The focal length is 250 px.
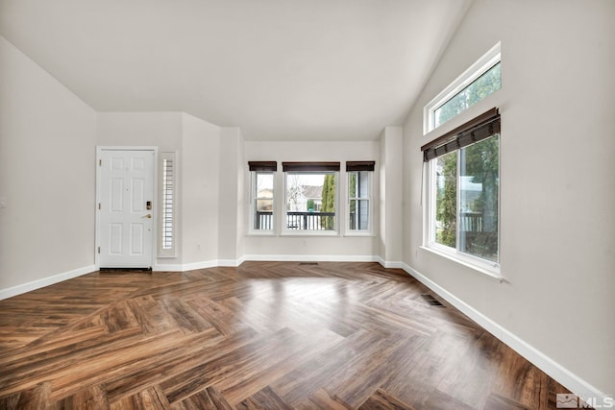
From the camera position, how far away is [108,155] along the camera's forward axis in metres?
4.18

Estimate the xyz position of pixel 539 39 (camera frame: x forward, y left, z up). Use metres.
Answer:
(1.78, -1.66, 1.18)

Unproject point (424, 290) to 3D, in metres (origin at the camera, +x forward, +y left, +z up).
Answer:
(3.30, -1.54, -1.13)

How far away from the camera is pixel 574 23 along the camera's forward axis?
5.11 feet

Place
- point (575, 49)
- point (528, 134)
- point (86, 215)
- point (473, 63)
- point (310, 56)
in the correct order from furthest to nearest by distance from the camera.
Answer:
point (86, 215) → point (310, 56) → point (473, 63) → point (528, 134) → point (575, 49)

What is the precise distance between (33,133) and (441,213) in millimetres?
5465

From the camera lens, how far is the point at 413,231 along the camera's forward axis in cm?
400

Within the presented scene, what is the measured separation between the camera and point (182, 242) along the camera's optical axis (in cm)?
420

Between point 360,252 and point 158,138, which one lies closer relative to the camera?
point 158,138

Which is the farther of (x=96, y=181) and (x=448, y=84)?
(x=96, y=181)

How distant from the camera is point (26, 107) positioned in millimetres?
3141

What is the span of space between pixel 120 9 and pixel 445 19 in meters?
3.45

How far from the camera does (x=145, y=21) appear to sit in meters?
2.72

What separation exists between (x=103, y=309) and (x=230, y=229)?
2.16 m

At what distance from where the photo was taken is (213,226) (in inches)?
177

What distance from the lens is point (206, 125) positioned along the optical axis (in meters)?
4.44

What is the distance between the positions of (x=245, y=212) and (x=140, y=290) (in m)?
2.20

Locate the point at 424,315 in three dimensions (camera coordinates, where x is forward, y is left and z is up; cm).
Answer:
(254, -119, -112)

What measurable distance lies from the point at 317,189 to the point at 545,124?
3732 millimetres

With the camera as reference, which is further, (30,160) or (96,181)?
(96,181)

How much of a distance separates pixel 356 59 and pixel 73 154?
433 cm

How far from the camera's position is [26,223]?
3.15 metres

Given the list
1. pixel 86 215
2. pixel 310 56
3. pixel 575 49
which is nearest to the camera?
pixel 575 49
